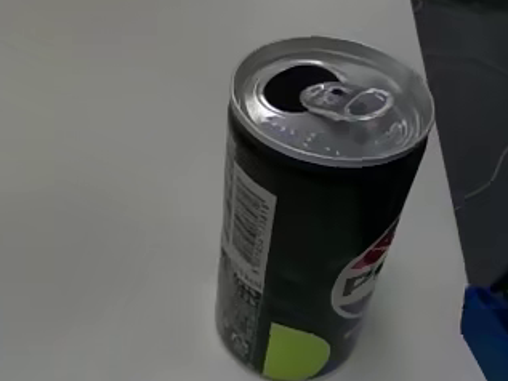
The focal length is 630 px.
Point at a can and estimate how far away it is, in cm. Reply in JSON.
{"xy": [321, 164], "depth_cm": 14.5}
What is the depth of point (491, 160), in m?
1.480
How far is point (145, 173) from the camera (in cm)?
28.4
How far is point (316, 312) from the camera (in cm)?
18.2
